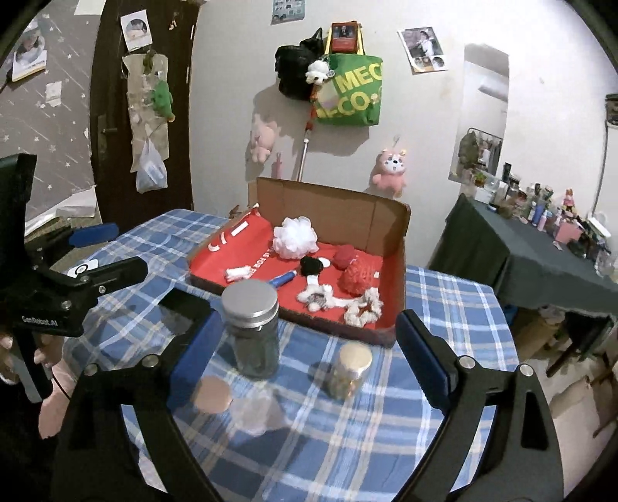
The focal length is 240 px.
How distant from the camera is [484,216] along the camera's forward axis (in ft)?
2.695

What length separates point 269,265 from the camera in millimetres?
481

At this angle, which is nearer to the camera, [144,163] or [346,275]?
[346,275]

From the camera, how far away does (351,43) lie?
33.39 inches

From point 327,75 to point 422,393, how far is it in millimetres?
1183

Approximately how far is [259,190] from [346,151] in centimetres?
86.0

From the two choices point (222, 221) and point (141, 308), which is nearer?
point (141, 308)

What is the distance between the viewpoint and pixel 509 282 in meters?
0.585

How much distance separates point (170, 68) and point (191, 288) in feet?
5.232

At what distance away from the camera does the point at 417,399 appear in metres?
0.241

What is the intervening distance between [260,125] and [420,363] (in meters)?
1.474

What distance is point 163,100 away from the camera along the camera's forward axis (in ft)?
3.428

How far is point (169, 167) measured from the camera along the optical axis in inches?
55.37

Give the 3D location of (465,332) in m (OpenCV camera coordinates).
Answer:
(0.284, 0.154, 0.338)

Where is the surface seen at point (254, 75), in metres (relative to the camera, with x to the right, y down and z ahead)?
(-0.321, -1.051, 1.164)

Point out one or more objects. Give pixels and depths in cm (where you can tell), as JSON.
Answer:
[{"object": "small gold-lidded jar", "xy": [348, 371], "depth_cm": 21.5}, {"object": "white plush toy", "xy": [317, 297], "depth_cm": 39.0}, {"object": "open cardboard box", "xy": [332, 209], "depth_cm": 52.5}, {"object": "silver-lidded jar", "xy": [253, 328], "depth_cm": 21.3}, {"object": "white scrunchie", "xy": [365, 309]}, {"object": "white puff", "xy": [296, 238], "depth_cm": 47.5}]

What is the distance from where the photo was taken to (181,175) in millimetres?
1558

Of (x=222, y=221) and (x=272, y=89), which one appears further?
(x=272, y=89)
